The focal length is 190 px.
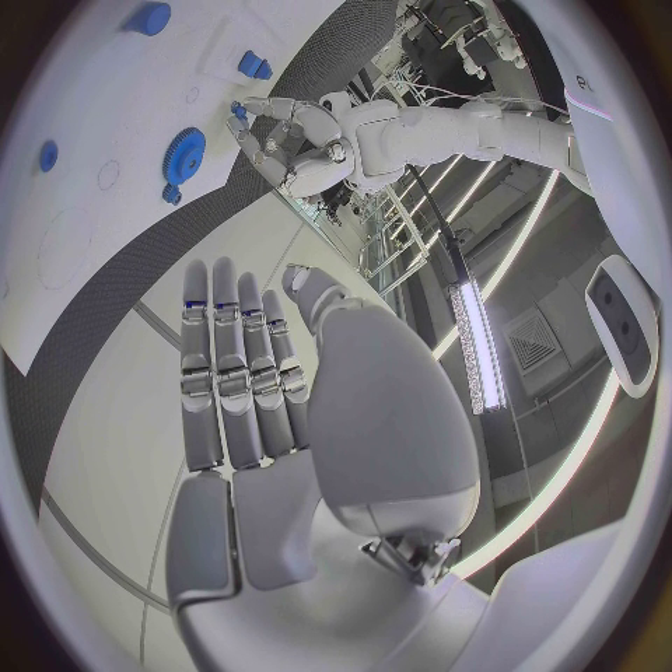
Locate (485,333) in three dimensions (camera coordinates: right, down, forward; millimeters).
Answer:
(501, -3, 484)

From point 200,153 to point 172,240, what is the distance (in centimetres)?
14.9

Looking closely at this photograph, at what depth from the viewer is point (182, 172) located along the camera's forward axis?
0.158 meters

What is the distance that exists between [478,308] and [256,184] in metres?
0.770

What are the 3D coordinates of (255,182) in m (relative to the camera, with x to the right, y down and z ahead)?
(-0.211, -0.351, 0.451)

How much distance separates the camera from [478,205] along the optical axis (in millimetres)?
1792

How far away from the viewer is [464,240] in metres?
1.991

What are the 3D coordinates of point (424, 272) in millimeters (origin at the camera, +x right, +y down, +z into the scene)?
(1226, -643, 2184)

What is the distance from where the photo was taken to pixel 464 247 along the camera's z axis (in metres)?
1.985

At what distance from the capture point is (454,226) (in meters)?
2.110

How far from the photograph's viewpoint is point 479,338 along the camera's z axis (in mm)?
496

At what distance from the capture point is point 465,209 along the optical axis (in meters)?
1.936

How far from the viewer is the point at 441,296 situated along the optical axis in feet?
6.303

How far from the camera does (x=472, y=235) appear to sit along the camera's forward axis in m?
1.879
